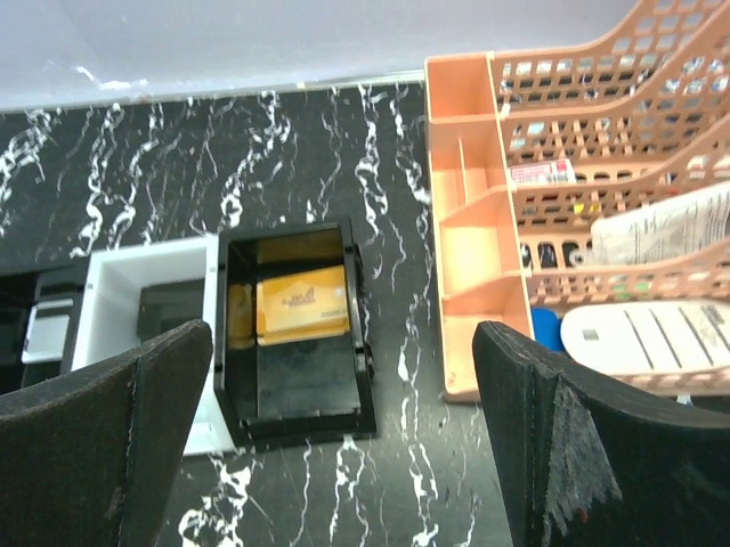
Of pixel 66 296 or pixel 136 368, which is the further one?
pixel 66 296

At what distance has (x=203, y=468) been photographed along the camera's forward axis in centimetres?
39.6

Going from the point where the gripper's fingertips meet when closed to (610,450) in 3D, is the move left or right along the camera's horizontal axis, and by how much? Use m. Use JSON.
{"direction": "right", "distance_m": 0.047}

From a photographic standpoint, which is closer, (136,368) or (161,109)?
(136,368)

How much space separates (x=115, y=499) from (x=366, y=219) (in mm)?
413

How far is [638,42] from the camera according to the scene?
1.508 feet

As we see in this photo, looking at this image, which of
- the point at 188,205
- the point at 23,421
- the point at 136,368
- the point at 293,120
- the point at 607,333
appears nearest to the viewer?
the point at 23,421

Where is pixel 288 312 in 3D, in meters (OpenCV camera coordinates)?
(-0.075, 0.034, 0.436)

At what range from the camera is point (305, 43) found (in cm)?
55.0

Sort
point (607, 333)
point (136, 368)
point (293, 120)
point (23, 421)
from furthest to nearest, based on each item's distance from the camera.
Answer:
1. point (293, 120)
2. point (607, 333)
3. point (136, 368)
4. point (23, 421)

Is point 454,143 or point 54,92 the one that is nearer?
point 454,143

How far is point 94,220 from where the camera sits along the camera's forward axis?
1.712 ft

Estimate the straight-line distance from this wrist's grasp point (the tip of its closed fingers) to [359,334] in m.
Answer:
0.202

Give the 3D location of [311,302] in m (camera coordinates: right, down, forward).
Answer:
(-0.052, 0.024, 0.438)

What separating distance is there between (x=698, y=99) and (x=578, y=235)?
0.159m

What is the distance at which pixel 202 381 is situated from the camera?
140 mm

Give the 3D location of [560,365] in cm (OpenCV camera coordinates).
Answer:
(4.4, 2.0, 10.1)

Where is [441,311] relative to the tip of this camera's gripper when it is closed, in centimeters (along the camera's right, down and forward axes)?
(7.4, 1.2, 23.7)

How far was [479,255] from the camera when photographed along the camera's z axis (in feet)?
1.409

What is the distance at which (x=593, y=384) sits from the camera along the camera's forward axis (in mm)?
88

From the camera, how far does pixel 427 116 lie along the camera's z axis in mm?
444

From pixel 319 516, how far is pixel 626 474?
1.168ft

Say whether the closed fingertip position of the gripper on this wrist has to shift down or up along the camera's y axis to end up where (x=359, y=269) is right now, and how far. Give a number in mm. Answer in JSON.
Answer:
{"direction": "up", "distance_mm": 24}

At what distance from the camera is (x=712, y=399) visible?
0.381 m

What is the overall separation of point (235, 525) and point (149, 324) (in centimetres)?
20.3

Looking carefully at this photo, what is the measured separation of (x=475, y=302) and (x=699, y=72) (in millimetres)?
285

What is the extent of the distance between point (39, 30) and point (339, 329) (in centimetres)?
51.1
